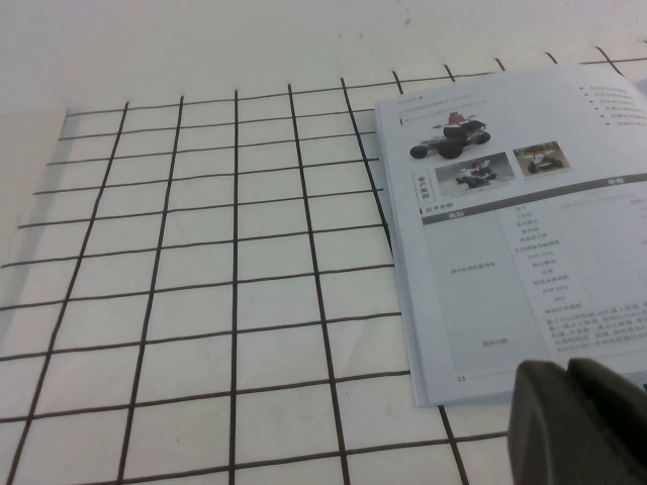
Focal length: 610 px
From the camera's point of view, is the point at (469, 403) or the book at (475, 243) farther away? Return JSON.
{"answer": "book at (475, 243)"}
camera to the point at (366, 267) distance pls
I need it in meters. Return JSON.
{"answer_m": 0.379}
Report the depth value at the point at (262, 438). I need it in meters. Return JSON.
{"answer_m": 0.292}
